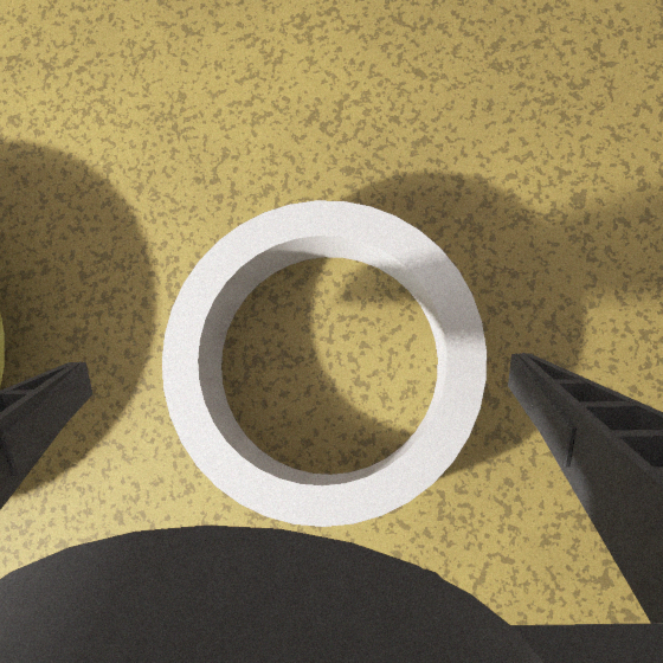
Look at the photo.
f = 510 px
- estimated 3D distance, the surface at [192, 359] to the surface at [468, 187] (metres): 0.11
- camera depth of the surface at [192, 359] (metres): 0.16
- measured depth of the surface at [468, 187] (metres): 0.18
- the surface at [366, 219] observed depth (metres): 0.16
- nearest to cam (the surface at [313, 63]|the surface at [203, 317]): surface at [203, 317]
